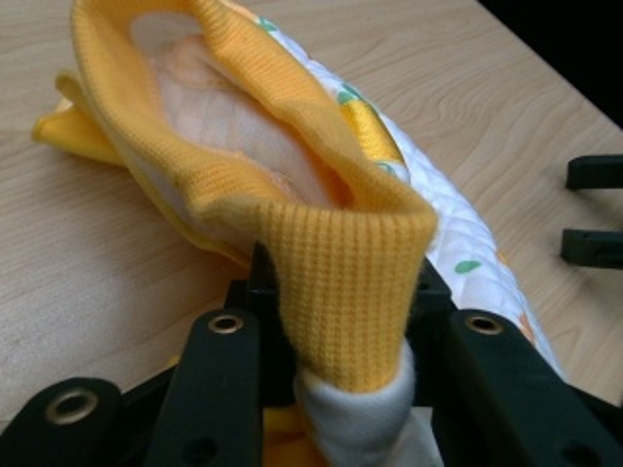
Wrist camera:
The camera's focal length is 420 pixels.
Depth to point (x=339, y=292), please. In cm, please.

about 6.6 cm

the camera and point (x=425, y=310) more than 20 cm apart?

no

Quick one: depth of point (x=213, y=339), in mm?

about 69 mm

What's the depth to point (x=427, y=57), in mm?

about 327 mm

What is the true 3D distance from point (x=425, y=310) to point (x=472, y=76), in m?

about 0.307 m

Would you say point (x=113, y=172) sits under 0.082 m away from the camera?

no

